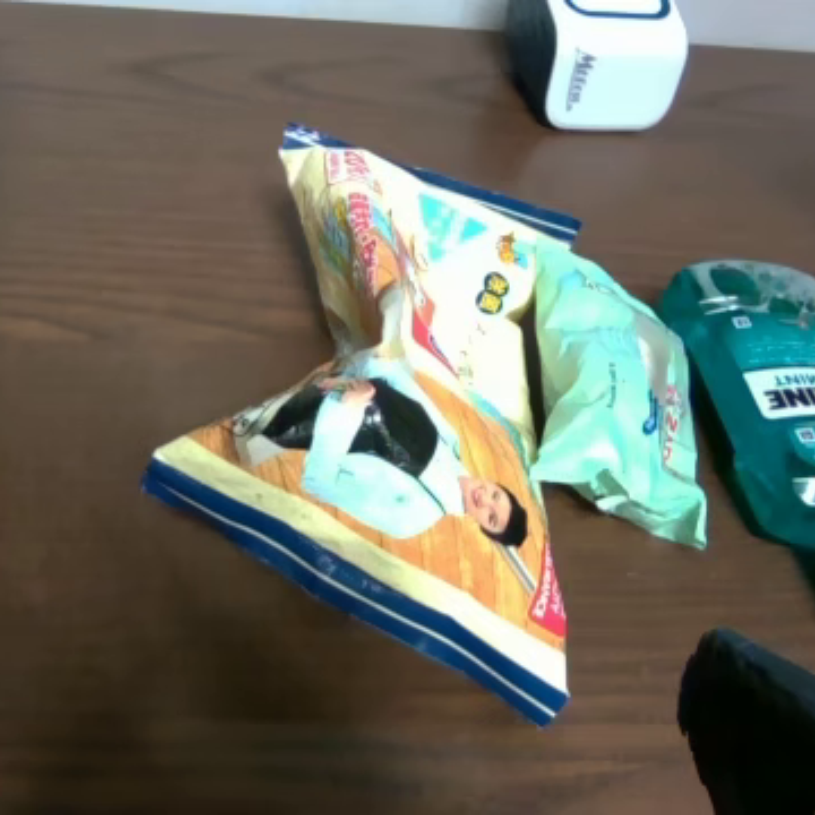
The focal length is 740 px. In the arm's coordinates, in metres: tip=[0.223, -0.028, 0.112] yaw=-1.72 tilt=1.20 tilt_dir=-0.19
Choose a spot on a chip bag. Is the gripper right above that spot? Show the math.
Chip bag: pixel (385, 453)
Going straight down, the gripper lands: below the image
Gap right in the image ≈ 0.023 m
Gap up in the image ≈ 0.082 m
Image right, in the arm's axes = (cos(yaw), sin(yaw)) = (cos(-1.72), sin(-1.72)) = (-0.149, -0.989)
Image up, in the arm's axes = (-sin(yaw), cos(yaw)) = (0.989, -0.149)
Move = gap right * image right + gap up * image up = 0.023 * (-0.149, -0.989) + 0.082 * (0.989, -0.149) = (0.078, -0.035) m
Target = tip + move = (0.223, -0.028) + (0.078, -0.035) = (0.301, -0.063) m
Distance to move = sqrt(0.078^2 + (-0.035)^2) = 0.085 m
Lined up (within 0.02 m)? 0.085 >= 0.02, so no
